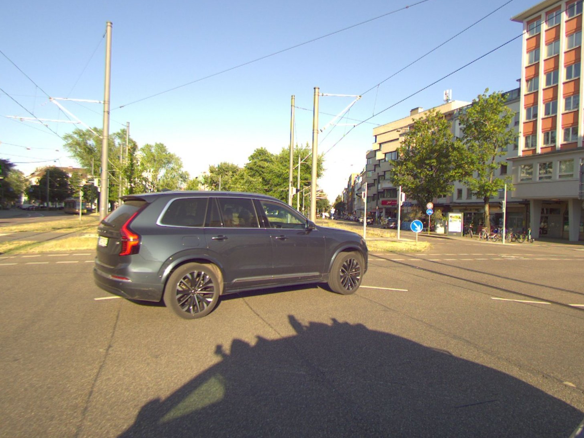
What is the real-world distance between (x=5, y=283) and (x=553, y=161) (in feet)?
160

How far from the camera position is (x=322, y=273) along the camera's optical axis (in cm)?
683

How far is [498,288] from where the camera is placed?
27.8ft

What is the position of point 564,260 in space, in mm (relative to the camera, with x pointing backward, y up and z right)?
(-14321, -1405, 9614)

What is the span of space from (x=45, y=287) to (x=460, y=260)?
11.9 metres

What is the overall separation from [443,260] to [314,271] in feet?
27.6

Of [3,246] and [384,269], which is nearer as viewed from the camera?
[384,269]

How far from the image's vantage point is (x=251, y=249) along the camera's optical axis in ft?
19.5

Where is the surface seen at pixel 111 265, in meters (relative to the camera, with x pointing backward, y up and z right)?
(-4.97, -0.56, -2.27)

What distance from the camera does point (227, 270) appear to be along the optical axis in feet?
18.7

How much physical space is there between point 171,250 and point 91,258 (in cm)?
134

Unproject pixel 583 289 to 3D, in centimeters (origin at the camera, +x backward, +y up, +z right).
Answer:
(-877, -147, 628)

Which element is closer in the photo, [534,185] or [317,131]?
[317,131]

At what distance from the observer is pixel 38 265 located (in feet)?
32.4

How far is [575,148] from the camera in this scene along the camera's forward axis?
36.1 meters

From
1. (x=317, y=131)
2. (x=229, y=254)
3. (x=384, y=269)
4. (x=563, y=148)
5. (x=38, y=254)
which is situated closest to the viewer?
(x=229, y=254)

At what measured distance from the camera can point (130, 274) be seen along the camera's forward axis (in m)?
4.97

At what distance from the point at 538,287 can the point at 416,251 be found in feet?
25.5

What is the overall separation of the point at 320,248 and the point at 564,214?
157ft

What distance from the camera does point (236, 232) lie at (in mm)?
5796

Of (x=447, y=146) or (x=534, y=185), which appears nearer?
(x=534, y=185)

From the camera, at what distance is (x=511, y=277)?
1005 cm

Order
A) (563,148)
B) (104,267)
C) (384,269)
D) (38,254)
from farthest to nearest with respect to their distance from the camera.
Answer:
1. (563,148)
2. (38,254)
3. (384,269)
4. (104,267)
